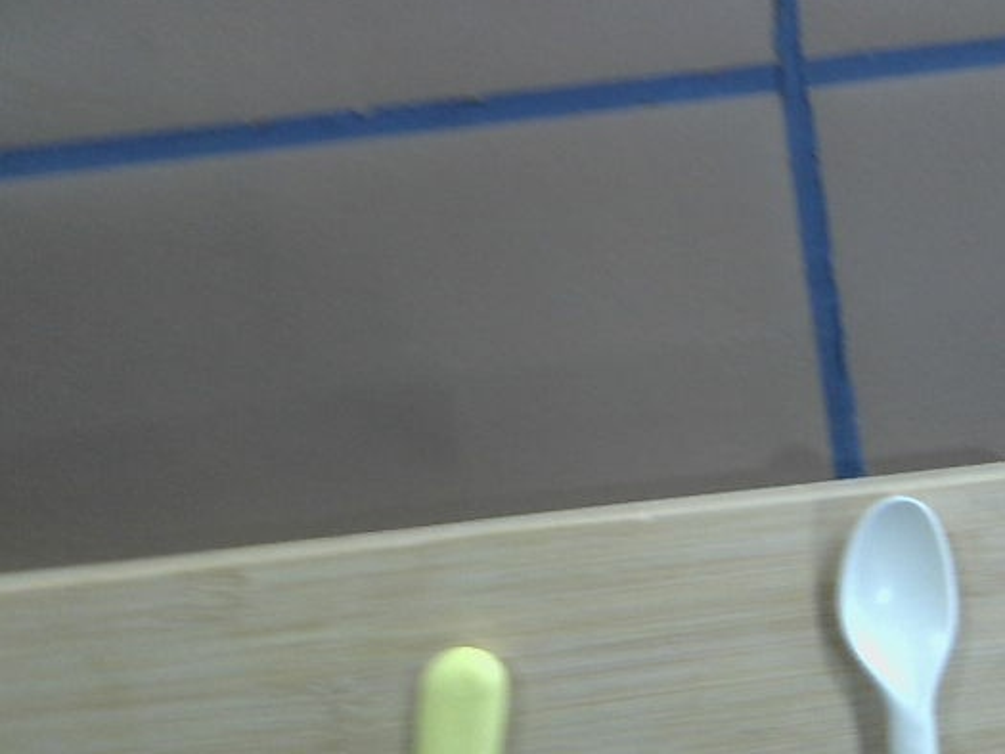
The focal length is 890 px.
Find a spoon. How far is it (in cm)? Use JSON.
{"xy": [900, 576], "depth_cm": 24.7}
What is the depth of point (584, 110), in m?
0.27
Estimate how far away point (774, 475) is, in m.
0.27
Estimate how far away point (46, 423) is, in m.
0.26
